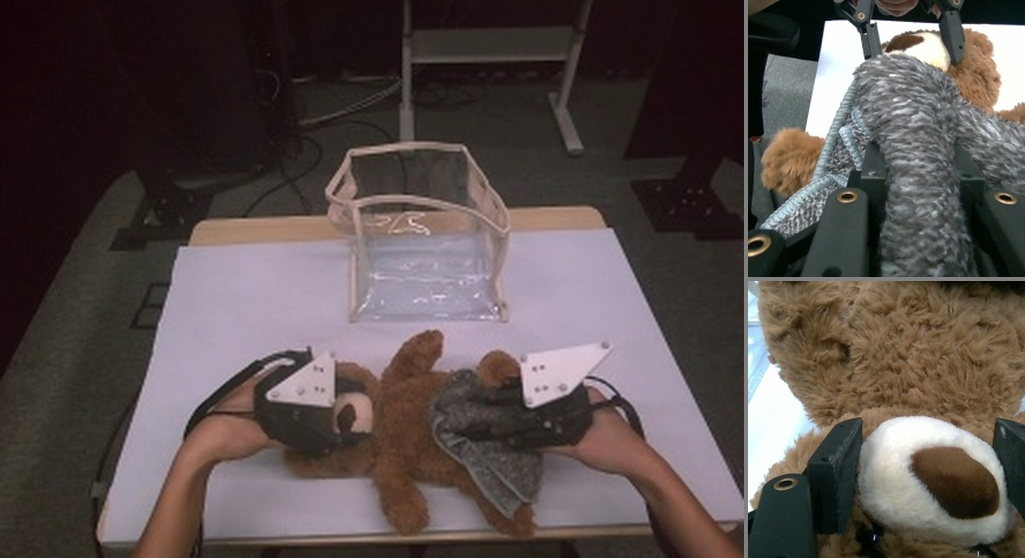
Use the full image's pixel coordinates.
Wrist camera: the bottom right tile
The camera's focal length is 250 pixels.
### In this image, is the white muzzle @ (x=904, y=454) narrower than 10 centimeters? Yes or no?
Yes.

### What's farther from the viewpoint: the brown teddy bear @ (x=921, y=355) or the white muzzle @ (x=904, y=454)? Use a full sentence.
For the brown teddy bear @ (x=921, y=355) versus the white muzzle @ (x=904, y=454), the deeper object is the brown teddy bear.

